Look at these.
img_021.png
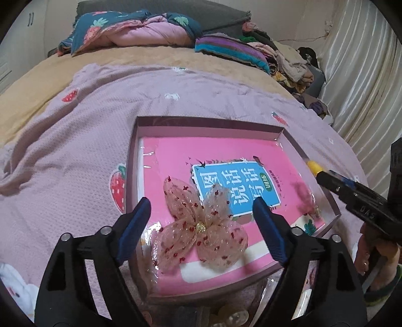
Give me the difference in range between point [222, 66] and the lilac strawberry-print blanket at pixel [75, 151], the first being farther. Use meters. roughly 0.539 m
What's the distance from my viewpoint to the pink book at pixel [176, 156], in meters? roughly 0.222 m
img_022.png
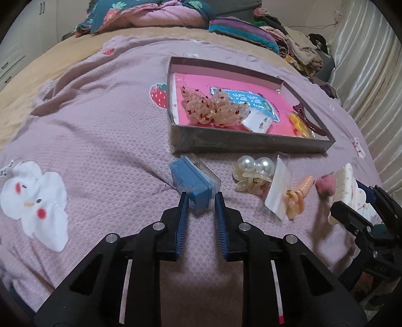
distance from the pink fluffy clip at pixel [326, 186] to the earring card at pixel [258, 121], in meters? roughly 0.144 m
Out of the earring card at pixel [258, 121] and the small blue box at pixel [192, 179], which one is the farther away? the earring card
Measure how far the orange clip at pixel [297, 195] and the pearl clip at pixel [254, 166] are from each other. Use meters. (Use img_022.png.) roughly 0.065 m
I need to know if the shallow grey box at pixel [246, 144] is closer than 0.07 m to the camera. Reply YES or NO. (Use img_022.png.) NO
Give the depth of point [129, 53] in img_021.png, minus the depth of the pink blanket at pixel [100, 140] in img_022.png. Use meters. 0.480 m
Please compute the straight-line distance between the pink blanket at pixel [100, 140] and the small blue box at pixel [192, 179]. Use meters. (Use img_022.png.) roughly 0.121 m
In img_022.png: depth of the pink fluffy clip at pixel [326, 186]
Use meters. roughly 0.168 m
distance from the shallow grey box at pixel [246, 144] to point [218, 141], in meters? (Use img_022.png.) roughly 0.035 m
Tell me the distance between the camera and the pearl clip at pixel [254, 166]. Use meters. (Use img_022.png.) roughly 0.154 m
